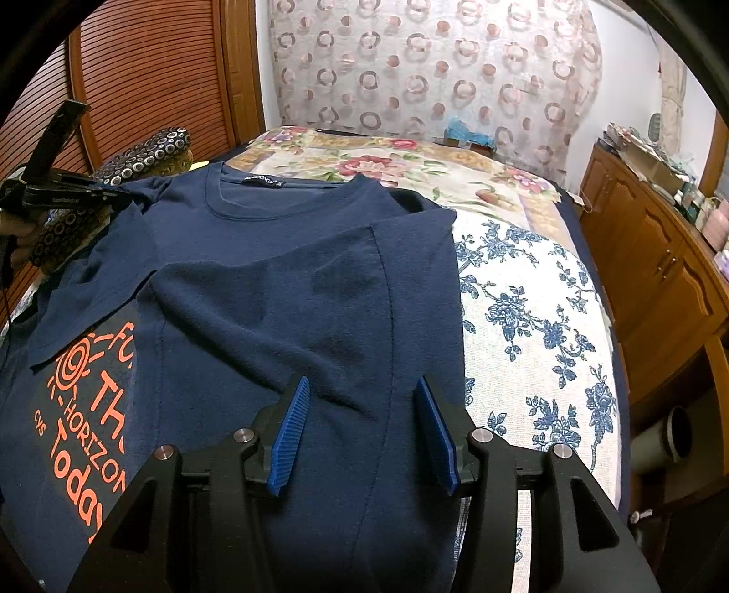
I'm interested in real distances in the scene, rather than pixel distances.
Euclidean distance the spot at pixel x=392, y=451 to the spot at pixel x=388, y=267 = 0.09 m.
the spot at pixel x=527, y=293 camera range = 0.16 m.
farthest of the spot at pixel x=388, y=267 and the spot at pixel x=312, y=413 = The spot at pixel x=388, y=267.
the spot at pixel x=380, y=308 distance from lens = 0.13 m.
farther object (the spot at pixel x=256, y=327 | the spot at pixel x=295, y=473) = The spot at pixel x=256, y=327.
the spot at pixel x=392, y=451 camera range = 0.10 m.
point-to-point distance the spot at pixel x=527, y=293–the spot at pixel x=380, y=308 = 0.10 m.
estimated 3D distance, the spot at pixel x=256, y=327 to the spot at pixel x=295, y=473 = 0.07 m.
